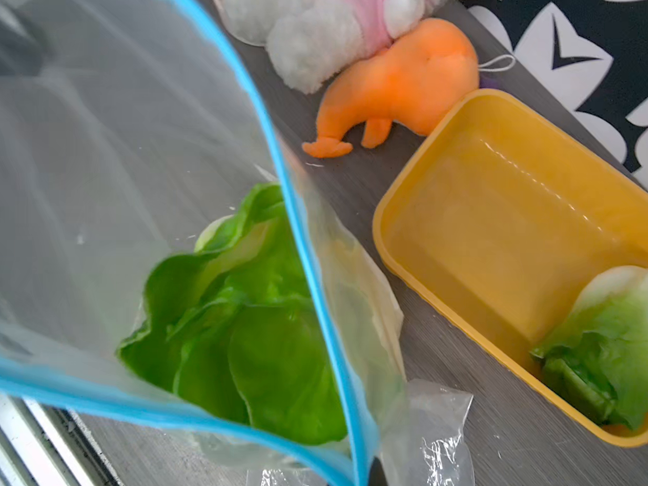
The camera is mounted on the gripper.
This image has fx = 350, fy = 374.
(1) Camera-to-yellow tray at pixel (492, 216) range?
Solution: Somewhere near 0.426 metres.
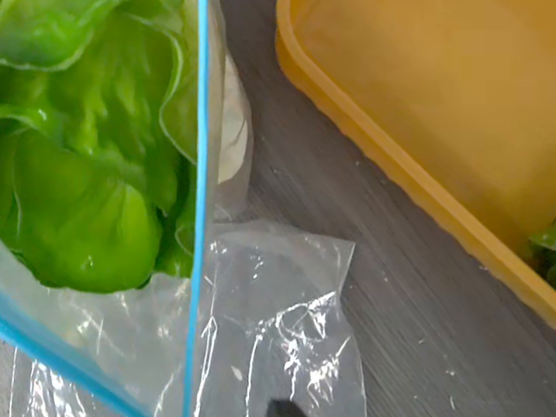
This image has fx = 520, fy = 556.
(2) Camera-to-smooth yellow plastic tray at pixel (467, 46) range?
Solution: Somewhere near 0.426 metres.
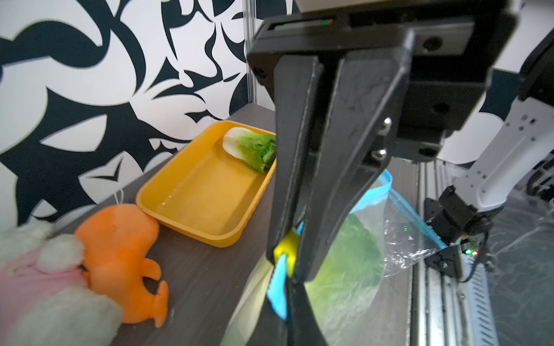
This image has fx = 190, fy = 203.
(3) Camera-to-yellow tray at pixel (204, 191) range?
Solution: Somewhere near 0.508 metres.
